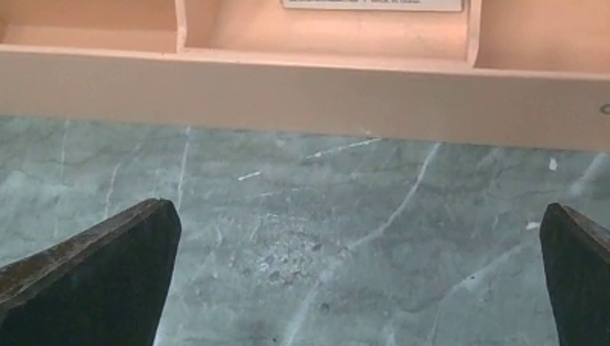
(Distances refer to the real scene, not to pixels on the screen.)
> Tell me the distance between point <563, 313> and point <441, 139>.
Approximately 0.08 m.
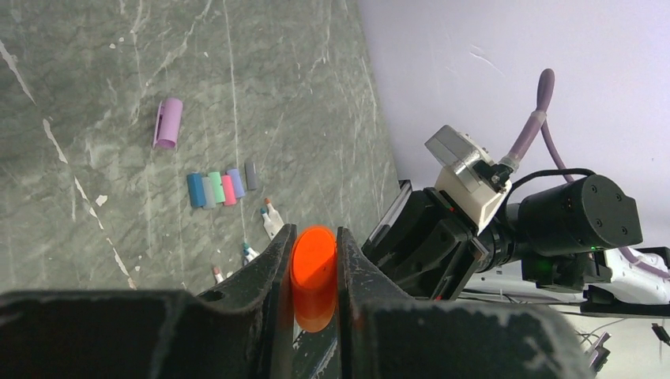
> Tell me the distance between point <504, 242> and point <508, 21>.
Approximately 0.52 m.
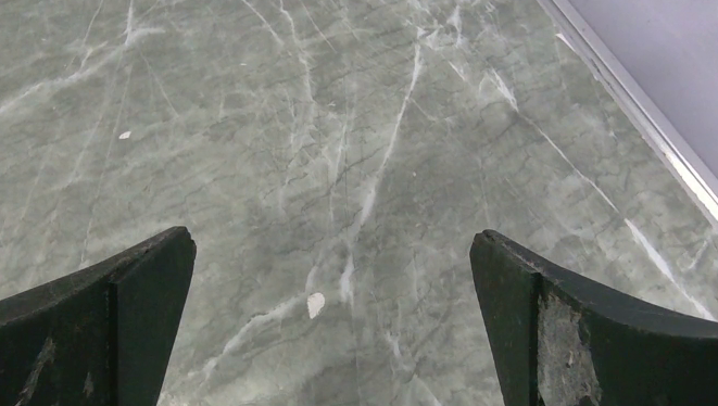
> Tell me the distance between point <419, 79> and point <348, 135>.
Approximately 0.06 m.
